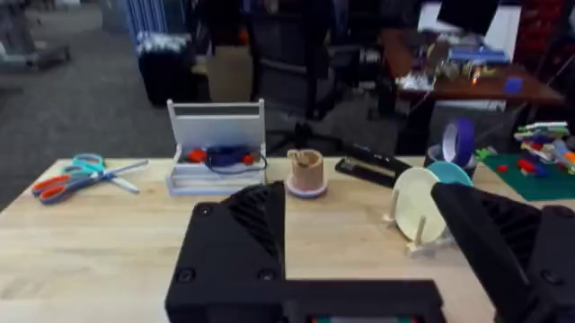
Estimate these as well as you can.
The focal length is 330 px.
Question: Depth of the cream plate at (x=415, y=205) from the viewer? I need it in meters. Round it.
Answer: About 0.50 meters.

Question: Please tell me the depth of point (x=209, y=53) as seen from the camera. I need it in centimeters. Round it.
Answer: About 364 centimeters.

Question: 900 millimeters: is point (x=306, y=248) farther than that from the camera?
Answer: No.

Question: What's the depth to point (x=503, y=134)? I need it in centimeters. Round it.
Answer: About 273 centimeters.

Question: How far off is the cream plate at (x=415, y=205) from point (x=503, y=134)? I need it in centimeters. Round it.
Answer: About 278 centimeters.

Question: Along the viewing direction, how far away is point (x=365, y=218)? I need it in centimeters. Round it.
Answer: About 57 centimeters.

